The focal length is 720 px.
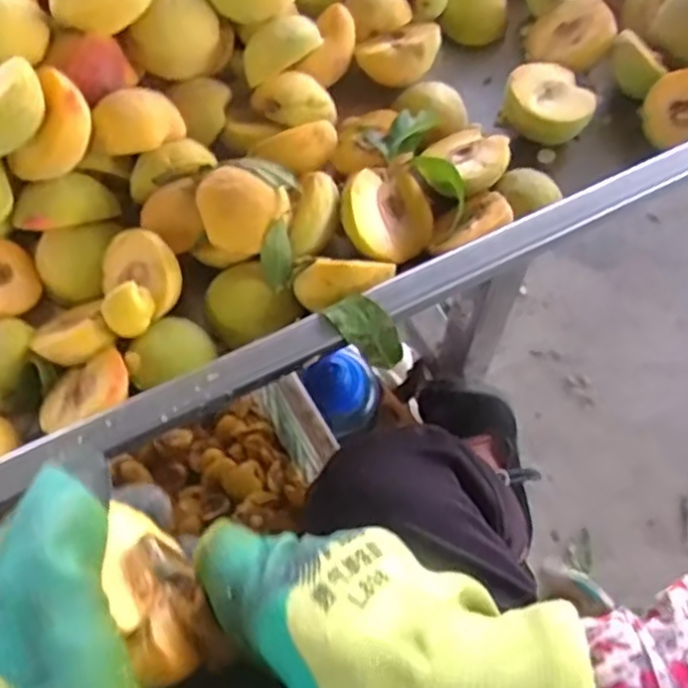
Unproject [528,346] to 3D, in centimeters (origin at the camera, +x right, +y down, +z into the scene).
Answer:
(24.0, 0.3, 94.0)

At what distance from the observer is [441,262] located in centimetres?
43.5

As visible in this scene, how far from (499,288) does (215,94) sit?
269 mm

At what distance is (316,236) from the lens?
45.3 centimetres

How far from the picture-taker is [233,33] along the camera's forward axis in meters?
0.531

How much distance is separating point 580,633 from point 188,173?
1.196 ft

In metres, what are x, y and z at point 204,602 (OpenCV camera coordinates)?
(-0.048, 0.088, 0.248)

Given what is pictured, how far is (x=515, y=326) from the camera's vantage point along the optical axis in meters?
0.951

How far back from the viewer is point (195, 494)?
0.689 m

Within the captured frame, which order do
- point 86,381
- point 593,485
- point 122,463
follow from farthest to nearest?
point 593,485 > point 122,463 > point 86,381

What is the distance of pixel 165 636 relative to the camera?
24.4 cm

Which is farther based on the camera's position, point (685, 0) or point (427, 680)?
point (685, 0)

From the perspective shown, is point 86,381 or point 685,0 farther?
point 685,0

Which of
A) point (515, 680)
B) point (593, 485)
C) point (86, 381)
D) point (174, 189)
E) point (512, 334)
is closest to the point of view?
point (515, 680)

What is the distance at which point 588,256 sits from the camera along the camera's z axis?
1.016 meters

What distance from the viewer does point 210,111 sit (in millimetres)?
513

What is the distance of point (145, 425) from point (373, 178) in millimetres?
215

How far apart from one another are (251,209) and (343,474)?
167 mm

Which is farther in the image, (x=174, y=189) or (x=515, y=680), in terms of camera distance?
(x=174, y=189)

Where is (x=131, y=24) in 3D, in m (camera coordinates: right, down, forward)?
(-0.141, -0.212, 0.480)

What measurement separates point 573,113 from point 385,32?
15.9 centimetres

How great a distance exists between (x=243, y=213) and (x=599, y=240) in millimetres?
725

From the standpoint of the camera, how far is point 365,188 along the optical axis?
18.42 inches
